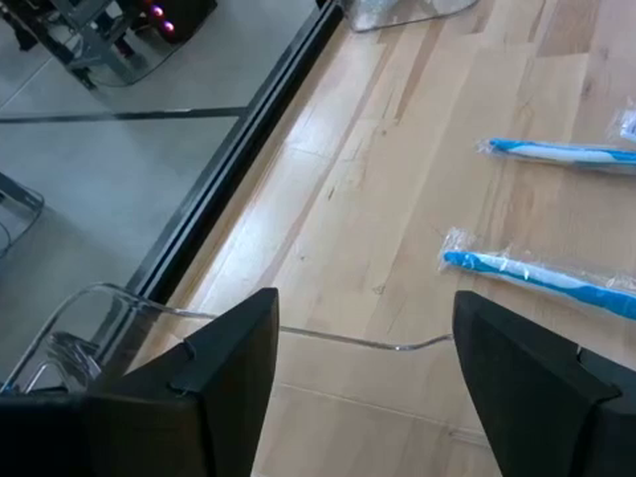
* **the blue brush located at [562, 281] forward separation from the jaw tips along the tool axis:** 11cm
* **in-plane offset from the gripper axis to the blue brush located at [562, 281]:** right 12cm, then down 4cm
